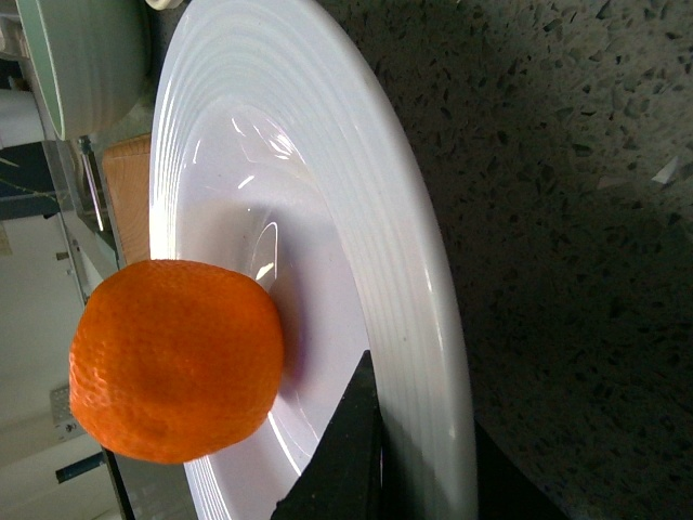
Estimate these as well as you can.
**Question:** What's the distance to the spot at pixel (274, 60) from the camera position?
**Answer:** About 0.096m.

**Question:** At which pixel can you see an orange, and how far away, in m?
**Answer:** (173, 356), 0.131m

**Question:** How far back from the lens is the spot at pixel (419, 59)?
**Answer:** About 0.103m.

